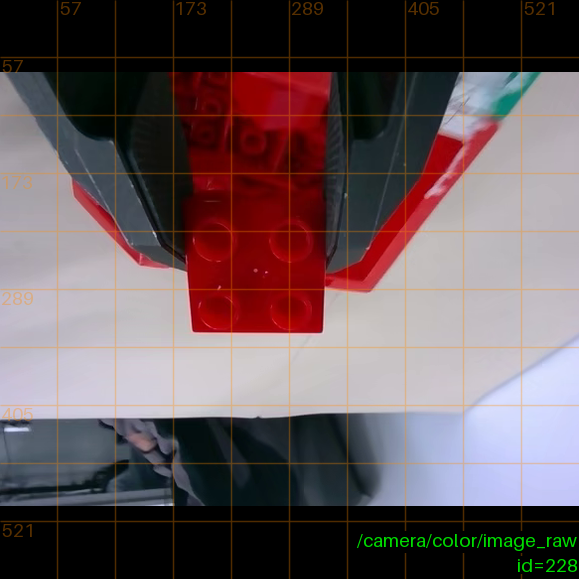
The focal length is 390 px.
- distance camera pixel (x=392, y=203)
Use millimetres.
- 69 mm
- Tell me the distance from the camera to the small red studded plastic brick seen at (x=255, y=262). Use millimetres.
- 90 mm
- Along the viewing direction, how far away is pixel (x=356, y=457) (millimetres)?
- 920 mm
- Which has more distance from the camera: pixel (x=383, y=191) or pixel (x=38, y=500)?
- pixel (x=38, y=500)
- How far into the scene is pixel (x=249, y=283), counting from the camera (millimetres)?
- 92 mm
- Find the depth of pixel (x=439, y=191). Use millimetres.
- 212 mm
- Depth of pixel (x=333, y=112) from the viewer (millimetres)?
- 68 mm
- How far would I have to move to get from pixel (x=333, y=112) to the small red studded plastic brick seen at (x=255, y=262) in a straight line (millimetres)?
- 37 mm
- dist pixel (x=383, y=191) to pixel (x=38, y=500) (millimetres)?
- 1280 mm
